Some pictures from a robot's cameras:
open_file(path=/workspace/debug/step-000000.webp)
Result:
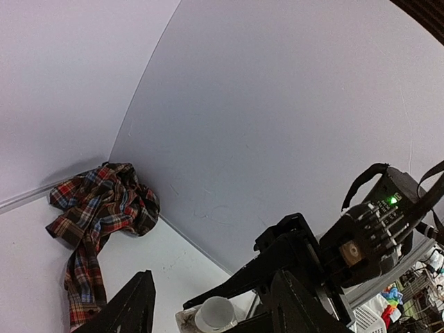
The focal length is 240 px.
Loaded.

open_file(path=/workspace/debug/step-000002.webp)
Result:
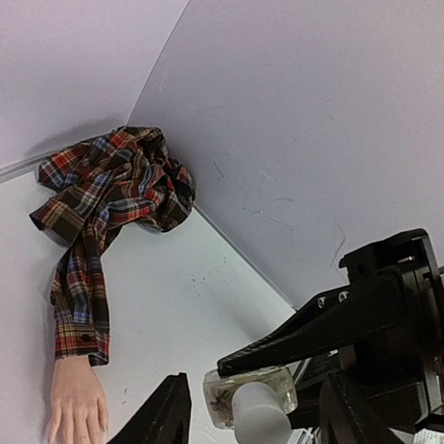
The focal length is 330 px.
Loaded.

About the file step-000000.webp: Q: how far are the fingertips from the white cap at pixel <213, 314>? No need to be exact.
0.04 meters
